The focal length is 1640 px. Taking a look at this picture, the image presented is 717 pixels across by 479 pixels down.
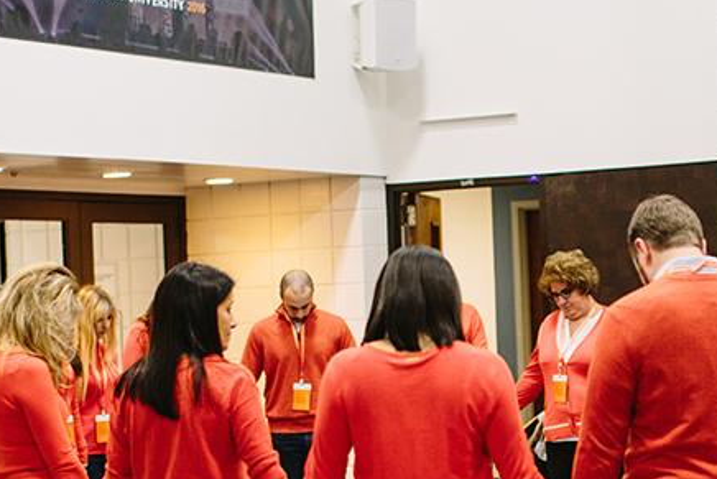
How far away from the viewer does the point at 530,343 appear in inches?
458

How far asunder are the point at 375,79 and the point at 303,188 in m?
0.74

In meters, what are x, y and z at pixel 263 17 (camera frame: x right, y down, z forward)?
(-0.49, -1.16, 8.66)

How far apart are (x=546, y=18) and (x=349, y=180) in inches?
55.6

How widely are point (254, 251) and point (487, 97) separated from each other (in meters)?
1.60

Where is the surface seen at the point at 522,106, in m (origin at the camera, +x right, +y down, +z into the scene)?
(0.91, -0.74, 9.11)

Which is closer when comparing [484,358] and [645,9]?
[484,358]

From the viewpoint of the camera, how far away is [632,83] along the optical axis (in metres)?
8.77

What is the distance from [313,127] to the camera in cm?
893

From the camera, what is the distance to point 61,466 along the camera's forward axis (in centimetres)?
433

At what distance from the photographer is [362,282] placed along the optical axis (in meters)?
9.19

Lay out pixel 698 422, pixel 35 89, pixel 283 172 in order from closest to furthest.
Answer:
pixel 698 422 → pixel 35 89 → pixel 283 172

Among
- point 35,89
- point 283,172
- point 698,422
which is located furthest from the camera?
point 283,172

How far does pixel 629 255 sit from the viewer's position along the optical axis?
8.68 meters

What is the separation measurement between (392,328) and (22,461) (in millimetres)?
1166

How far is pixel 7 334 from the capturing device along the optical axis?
4.43m

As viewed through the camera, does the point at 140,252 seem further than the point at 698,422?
Yes

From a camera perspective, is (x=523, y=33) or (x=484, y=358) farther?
(x=523, y=33)

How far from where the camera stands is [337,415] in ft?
12.7

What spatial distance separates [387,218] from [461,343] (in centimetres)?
555

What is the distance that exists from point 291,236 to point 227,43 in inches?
54.8

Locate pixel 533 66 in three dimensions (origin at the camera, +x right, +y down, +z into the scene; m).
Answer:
(0.97, -0.95, 9.08)

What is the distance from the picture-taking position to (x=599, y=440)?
383cm
